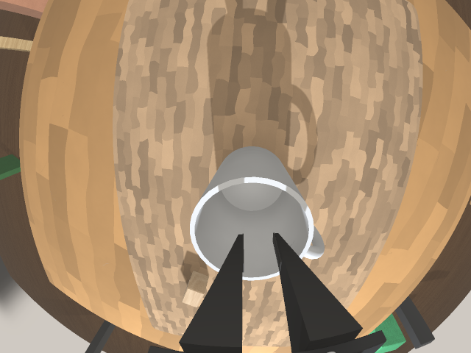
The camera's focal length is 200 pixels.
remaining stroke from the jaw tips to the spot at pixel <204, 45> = 0.088 metres.
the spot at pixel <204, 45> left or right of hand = Left.
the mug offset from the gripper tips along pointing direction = 0.075 metres.
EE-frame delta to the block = Left 0.068 metres, down 0.126 metres and forward 0.059 metres.
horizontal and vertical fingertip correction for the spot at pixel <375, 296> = Right 0.241 metres and down 0.211 metres.
